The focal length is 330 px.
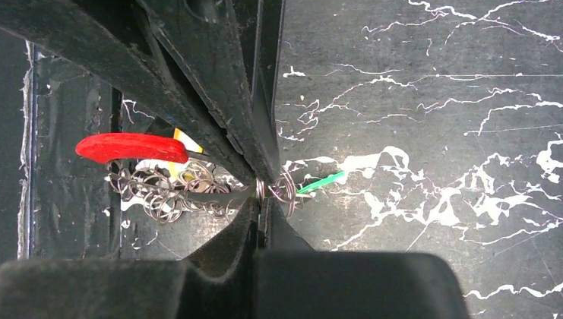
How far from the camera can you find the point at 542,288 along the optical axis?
0.232m

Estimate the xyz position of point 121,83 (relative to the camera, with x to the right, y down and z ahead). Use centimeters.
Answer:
(-4.2, -2.0, 8.6)

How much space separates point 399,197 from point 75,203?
0.245 meters

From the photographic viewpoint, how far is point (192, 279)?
38mm

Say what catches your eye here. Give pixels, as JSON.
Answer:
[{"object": "keyring", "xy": [161, 188]}]

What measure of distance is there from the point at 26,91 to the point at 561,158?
405 mm

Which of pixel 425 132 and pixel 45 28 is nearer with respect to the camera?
pixel 45 28

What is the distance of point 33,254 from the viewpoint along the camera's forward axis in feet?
0.816

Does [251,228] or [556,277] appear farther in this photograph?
[556,277]

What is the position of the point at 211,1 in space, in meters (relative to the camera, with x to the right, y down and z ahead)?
(-0.015, -0.034, 0.070)

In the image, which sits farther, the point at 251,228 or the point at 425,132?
the point at 425,132

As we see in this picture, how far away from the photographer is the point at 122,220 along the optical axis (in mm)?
246

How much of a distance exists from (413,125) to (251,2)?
0.584 ft

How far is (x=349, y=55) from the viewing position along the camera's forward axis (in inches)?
9.73

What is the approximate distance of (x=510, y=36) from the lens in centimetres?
24.4

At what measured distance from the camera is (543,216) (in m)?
0.235

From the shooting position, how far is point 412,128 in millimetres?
242

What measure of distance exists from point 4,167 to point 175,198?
13.9cm
